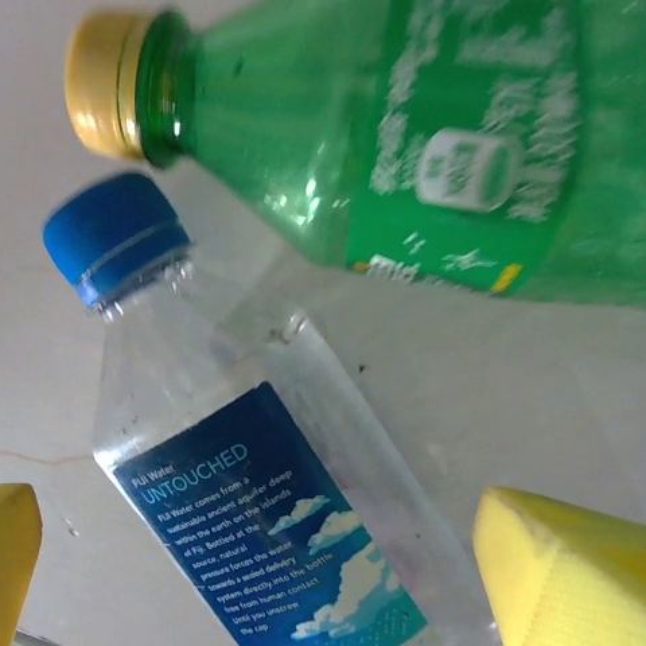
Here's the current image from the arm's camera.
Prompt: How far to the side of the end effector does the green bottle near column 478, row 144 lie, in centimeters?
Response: 3.1 cm right.

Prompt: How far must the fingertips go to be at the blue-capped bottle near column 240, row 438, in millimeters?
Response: 14 mm.

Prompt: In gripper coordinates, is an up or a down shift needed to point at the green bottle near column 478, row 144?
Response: Up.

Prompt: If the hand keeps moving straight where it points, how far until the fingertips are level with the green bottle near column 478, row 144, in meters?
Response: 0.011 m.

